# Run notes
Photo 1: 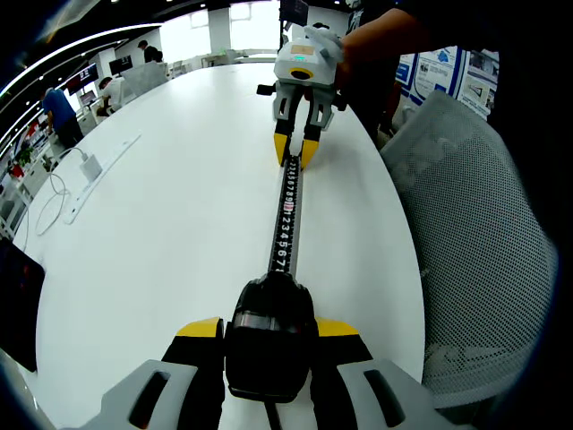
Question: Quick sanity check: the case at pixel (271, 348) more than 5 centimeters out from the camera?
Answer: yes

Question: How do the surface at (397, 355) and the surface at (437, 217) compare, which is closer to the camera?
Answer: surface at (397, 355)

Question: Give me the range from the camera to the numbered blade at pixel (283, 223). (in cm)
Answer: 20.9

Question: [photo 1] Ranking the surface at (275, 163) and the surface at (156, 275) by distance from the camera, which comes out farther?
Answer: surface at (275, 163)

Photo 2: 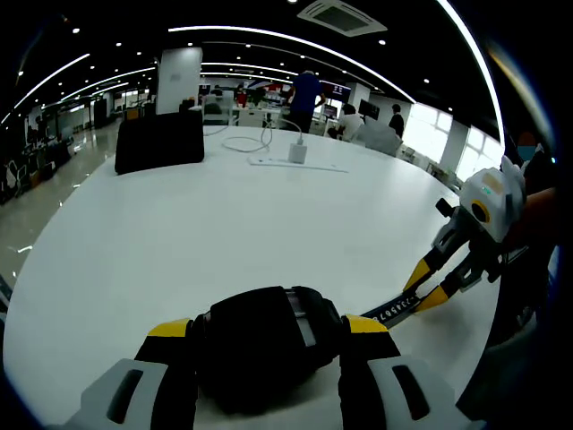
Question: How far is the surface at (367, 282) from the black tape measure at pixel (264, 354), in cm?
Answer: 18.3

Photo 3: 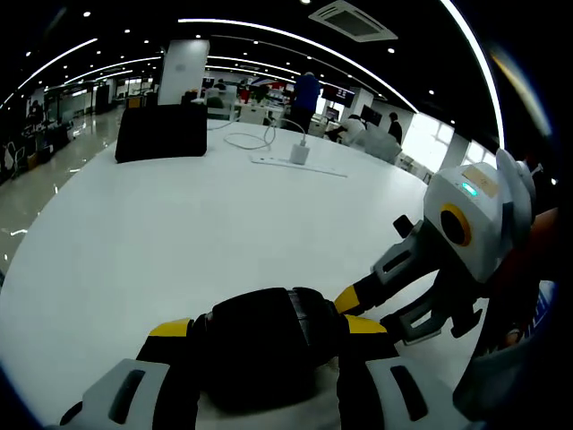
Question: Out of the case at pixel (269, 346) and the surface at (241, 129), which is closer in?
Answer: case at pixel (269, 346)

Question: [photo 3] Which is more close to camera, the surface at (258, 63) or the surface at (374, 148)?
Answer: surface at (374, 148)

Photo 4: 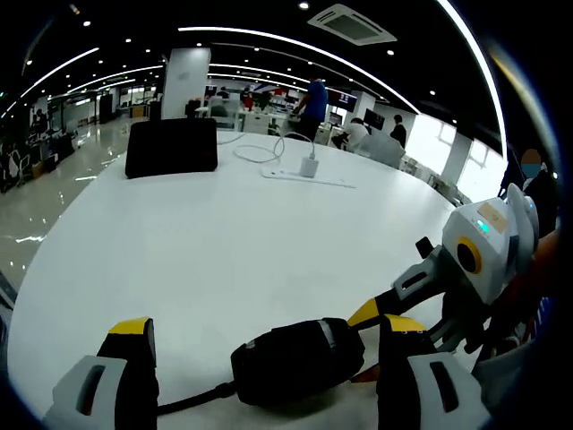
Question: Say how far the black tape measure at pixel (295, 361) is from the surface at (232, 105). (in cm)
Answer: 335.8

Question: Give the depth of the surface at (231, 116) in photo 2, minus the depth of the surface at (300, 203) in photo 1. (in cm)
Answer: 244.2

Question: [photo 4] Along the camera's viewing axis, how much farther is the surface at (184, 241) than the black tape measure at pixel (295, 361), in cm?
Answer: 16.2

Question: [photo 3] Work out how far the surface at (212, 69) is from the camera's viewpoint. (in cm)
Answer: 428.2

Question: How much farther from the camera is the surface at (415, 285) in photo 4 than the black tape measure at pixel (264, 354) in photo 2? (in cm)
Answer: 7.7

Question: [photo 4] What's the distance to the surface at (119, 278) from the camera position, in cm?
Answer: 16.0

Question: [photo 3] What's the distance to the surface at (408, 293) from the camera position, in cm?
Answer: 21.7

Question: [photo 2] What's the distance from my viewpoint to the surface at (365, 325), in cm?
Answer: 8.4

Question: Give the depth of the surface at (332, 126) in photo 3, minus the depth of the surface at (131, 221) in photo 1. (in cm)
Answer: 301.5

